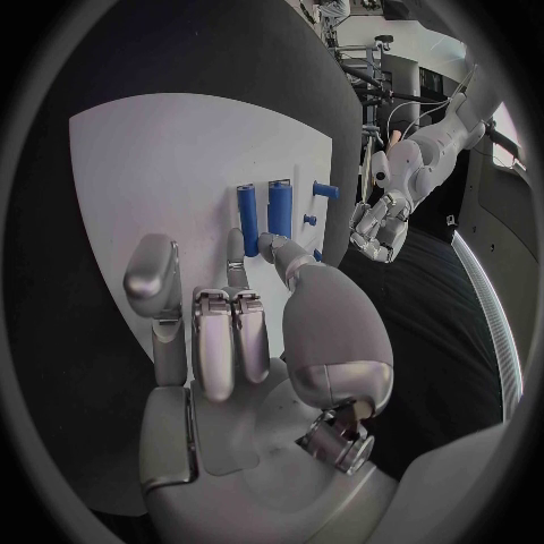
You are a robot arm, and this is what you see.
- is the camera less than 2000 millimetres away from pixel (380,274)
Reply YES or NO.
- YES.
- Estimate the distance between the camera and pixel (305,112). Roughly is fine. Don't use digits.
- One hundred eighty-one millimetres.
- Give me the range from the camera to pixel (192,187). Roughly is fine. Don't use digits.
- One hundred two millimetres.
- What's the front-to-back distance from pixel (271,112) to pixel (288,173), relative to the camera? Roughly is fine. Don't use digits.
- Fifty-two millimetres.
- What is the Euclidean distance between pixel (331,155) and pixel (346,175)? Roughly is fine. Don't use digits.
- One hundred seventy-five millimetres.
- quick check: pixel (346,175) or pixel (331,155) closer to cam?
- Pixel (331,155).
